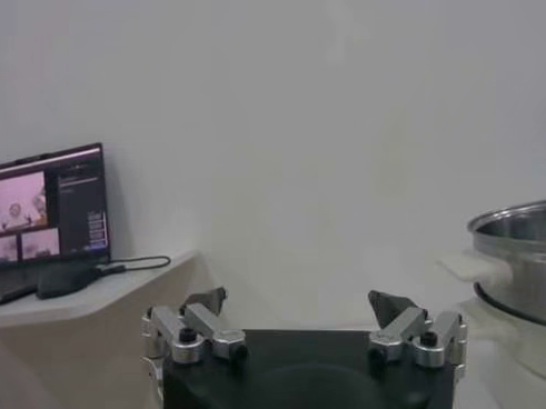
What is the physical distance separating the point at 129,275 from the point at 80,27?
60.9 centimetres

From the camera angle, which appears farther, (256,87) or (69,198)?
(69,198)

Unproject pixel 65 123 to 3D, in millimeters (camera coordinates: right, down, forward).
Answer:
(-488, -189, 869)

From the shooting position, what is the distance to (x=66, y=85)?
0.864 m

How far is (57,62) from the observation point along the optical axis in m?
0.866

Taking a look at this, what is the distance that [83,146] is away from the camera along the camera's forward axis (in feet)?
2.715

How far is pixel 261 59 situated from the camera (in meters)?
0.756

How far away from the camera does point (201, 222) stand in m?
0.802

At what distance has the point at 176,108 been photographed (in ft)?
2.640

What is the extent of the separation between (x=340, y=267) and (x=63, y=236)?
612 mm

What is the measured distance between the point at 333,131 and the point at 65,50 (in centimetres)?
65.3

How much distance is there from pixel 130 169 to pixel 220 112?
0.809 ft

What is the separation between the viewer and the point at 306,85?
73.8 centimetres

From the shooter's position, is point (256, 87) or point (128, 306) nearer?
point (256, 87)

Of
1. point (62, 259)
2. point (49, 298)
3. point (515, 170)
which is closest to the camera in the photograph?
point (49, 298)

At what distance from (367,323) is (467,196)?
31.3cm

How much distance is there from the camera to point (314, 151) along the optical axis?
2.428ft

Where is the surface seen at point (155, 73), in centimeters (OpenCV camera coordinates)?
(-25.9, -28.7, 81.2)

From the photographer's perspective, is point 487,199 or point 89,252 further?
point 89,252

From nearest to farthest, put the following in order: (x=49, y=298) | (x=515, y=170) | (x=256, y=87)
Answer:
(x=49, y=298), (x=515, y=170), (x=256, y=87)

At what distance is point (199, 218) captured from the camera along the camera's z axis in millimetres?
803

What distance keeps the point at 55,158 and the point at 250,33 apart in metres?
0.522

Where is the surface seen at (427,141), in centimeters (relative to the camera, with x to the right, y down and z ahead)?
(29.6, -12.0, 68.9)
